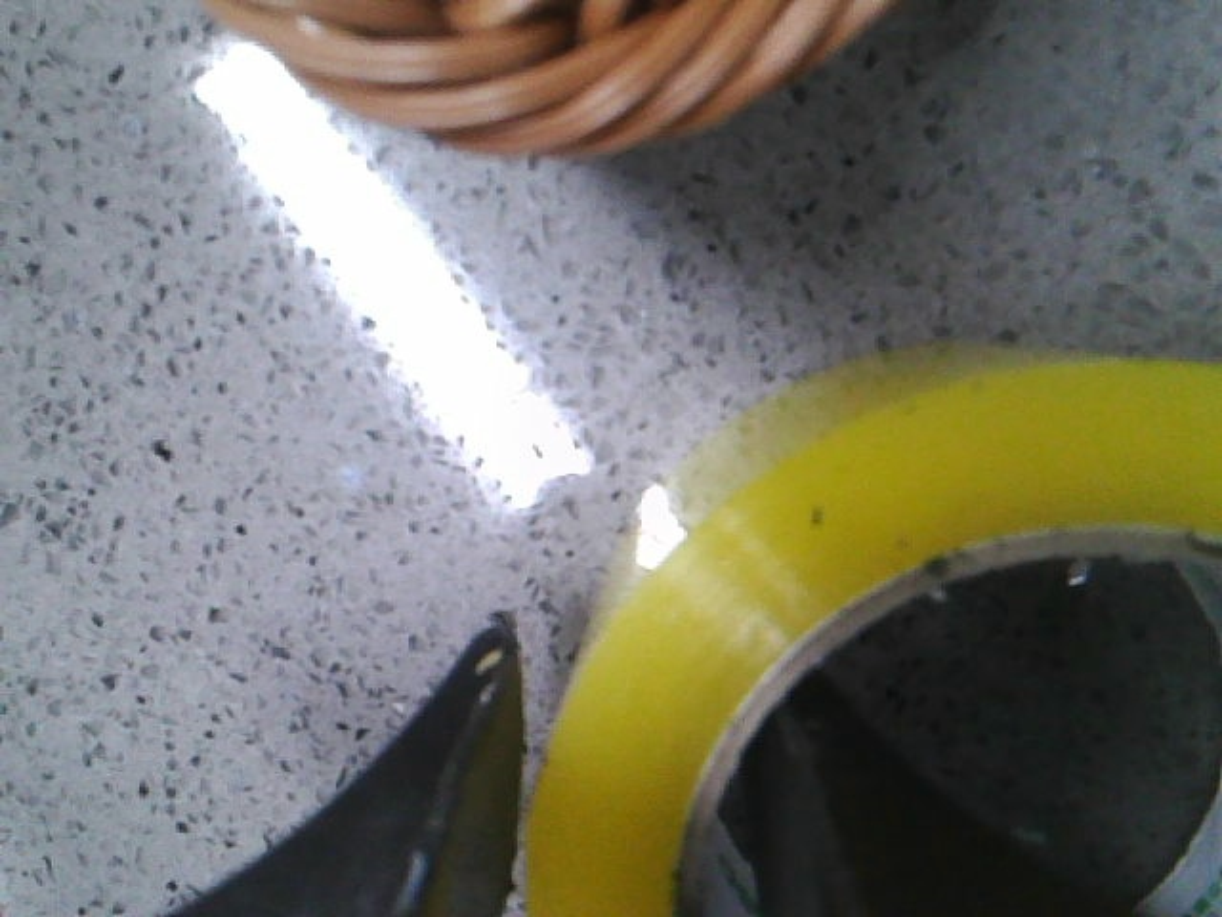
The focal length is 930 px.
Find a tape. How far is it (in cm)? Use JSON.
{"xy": [892, 463], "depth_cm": 8.2}
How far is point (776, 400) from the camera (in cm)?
12.8
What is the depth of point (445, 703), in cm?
9.4
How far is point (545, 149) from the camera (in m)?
0.065
